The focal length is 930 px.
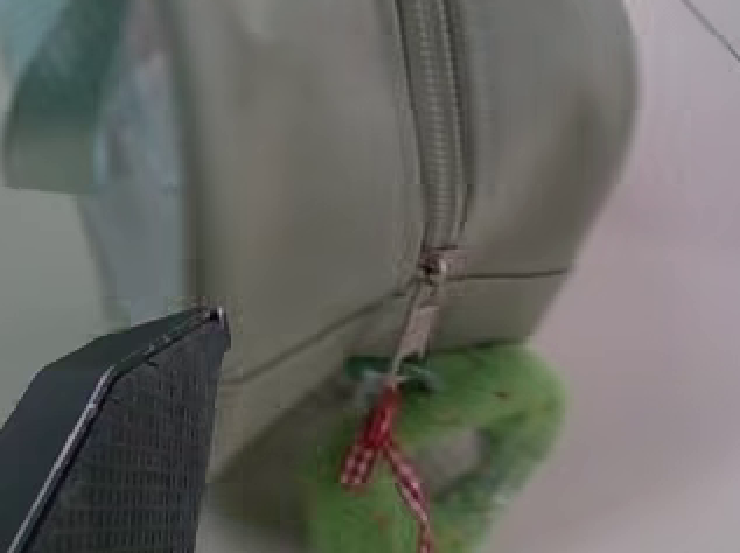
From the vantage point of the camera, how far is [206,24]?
0.135m

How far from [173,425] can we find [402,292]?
0.281 feet

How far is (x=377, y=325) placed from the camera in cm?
17.1

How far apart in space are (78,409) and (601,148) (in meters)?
0.129

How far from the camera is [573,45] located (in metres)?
0.164

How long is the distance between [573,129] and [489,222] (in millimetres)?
24

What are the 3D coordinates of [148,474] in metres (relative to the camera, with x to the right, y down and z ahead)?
(-0.018, 0.017, 0.079)

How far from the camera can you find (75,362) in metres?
0.082

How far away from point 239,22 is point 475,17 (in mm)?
41

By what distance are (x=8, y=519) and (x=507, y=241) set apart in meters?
0.127

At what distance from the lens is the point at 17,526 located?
0.205 feet

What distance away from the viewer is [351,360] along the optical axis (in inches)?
6.90

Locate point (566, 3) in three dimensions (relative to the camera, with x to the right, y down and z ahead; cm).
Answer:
(3.5, -4.8, 16.2)

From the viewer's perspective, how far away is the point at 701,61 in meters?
0.363

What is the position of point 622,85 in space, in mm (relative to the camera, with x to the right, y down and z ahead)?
(48, -37, 174)

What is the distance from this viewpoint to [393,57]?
0.152 meters

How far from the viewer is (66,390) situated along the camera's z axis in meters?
0.076
